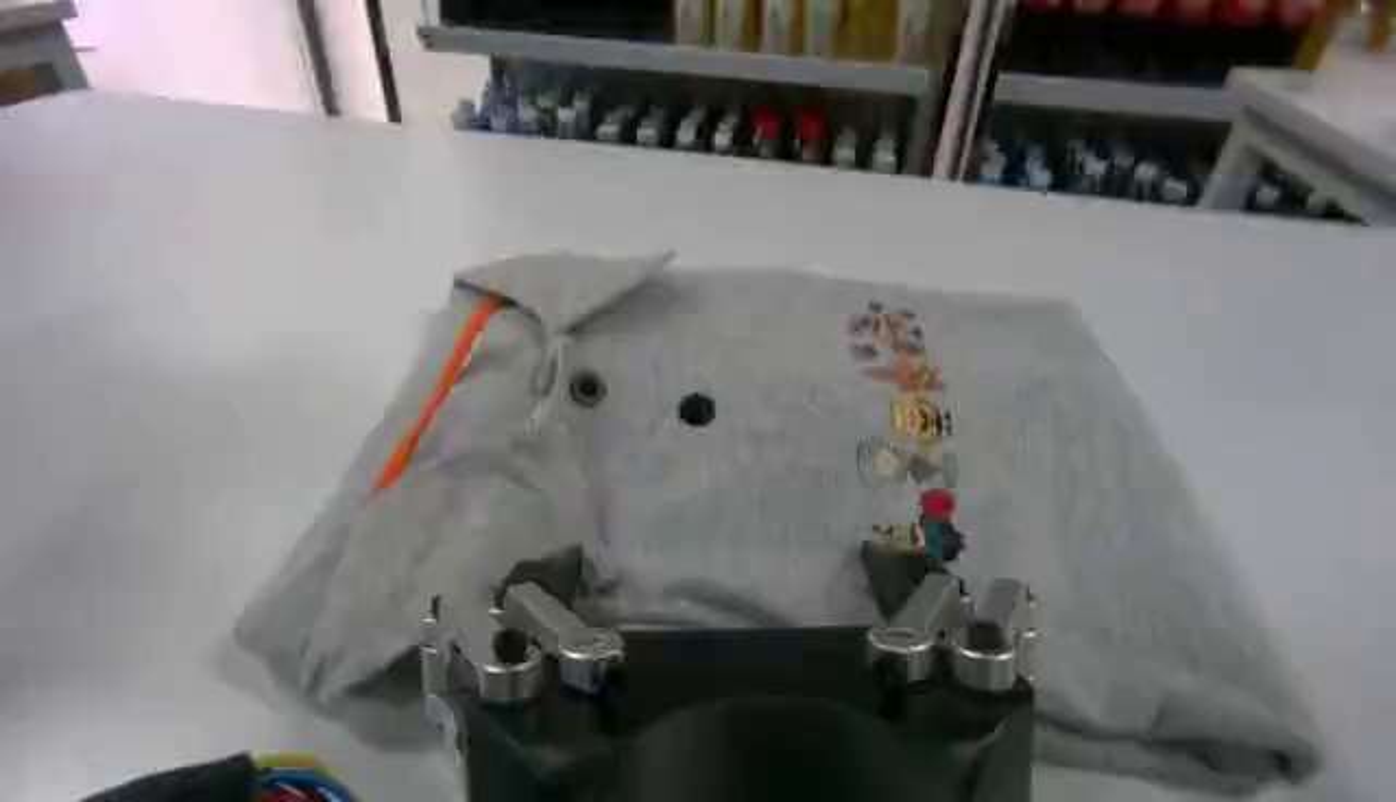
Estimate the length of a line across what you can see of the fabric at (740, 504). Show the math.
Actual size: about 30.9 cm
Opposite edges: (352, 467), (1223, 551)
Size in the image = sqrt((1223 - 352)^2 + (551 - 467)^2) = 875 px
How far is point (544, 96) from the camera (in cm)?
141.4
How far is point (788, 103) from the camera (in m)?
1.379
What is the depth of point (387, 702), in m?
0.194
